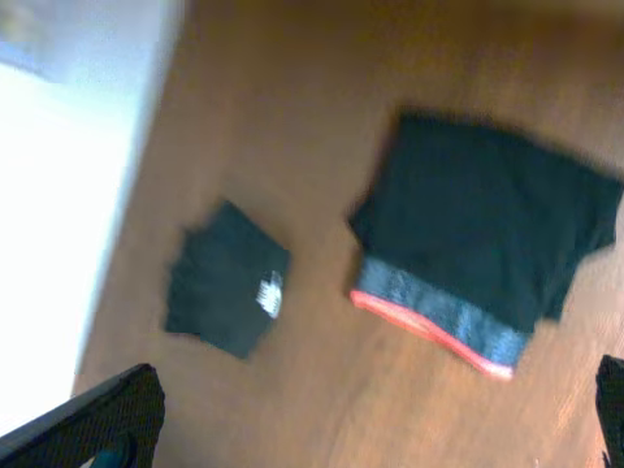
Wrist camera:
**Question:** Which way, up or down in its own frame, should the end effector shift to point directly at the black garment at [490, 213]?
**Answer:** down

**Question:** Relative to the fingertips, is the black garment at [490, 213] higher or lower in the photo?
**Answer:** higher

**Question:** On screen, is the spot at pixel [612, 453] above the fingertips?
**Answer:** no

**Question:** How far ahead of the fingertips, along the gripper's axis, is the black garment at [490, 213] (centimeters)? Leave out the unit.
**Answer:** 29.5

